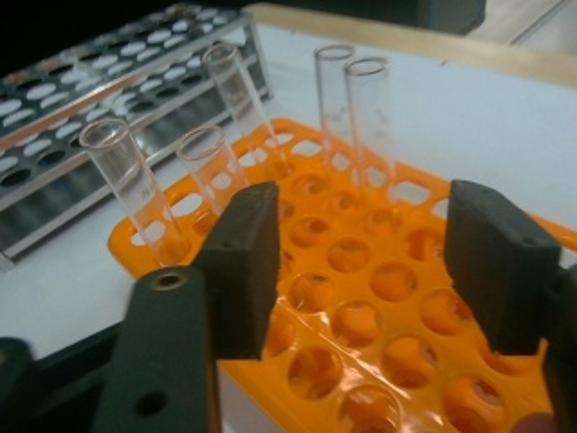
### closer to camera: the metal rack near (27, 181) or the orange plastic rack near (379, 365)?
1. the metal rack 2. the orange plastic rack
2

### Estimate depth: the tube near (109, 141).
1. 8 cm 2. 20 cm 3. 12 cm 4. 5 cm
3

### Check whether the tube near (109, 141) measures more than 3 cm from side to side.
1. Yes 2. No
2

